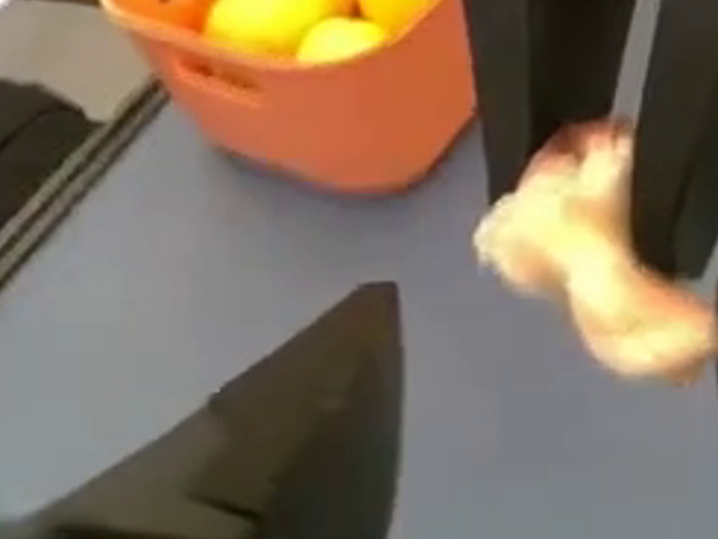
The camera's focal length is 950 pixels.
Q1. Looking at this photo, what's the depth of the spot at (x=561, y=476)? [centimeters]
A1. 28.3 cm from the camera.

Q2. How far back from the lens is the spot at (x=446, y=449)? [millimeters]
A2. It's 299 mm away.

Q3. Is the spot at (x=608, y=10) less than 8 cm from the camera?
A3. No.

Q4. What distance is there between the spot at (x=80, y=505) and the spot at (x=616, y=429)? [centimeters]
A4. That's roughly 24.6 cm.

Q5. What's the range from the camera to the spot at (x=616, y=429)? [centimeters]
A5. 28.8 cm, roughly.

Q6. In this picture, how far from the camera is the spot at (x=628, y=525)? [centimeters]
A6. That's 26.9 cm.

